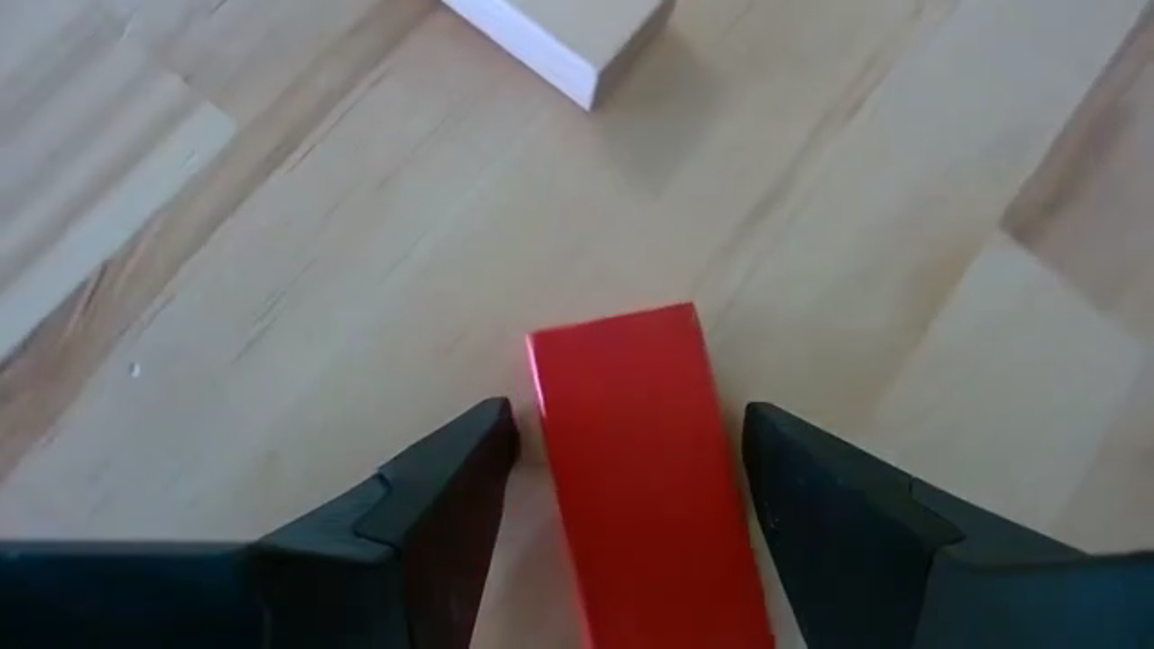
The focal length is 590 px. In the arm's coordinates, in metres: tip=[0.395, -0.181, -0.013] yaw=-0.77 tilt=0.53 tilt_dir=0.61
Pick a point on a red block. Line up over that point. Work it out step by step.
Red block: pixel (631, 413)
Spot straight below the gripper: (634, 431)
Gap right in the picture ≈ -0.003 m
Gap up in the picture ≈ 0.004 m
Picture right, in the arm's axes = (cos(yaw), sin(yaw)) = (cos(-0.77), sin(-0.77)) = (0.718, -0.696)
Picture up, in the arm's axes = (-sin(yaw), cos(yaw)) = (0.696, 0.718)
Move = gap right × picture right + gap up × picture up = -0.003 × (0.718, -0.696) + 0.004 × (0.696, 0.718) = (0.001, 0.005) m
New position = tip + move = (0.395, -0.181) + (0.001, 0.005) = (0.396, -0.176) m
Distance to move = √(0.001² + 0.005²) = 0.005 m
Lined up to begin with (within 0.02 m)? 0.005 < 0.02, so yes
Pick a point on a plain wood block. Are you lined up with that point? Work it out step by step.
Plain wood block: pixel (579, 38)
Spot straight below the gripper: (634, 431)
Gap right in the picture ≈ -0.011 m
Gap up in the picture ≈ 0.070 m
Picture right, in the arm's axes = (cos(yaw), sin(yaw)) = (cos(-0.77), sin(-0.77)) = (0.718, -0.696)
Picture up, in the arm's axes = (-sin(yaw), cos(yaw)) = (0.696, 0.718)
Move = gap right × picture right + gap up × picture up = -0.011 × (0.718, -0.696) + 0.070 × (0.696, 0.718) = (0.041, 0.058) m
New position = tip + move = (0.395, -0.181) + (0.041, 0.058) = (0.436, -0.123) m
Distance to move = √(0.041² + 0.058²) = 0.071 m
Lined up (within 0.02 m)? 0.071 ≥ 0.02, so no
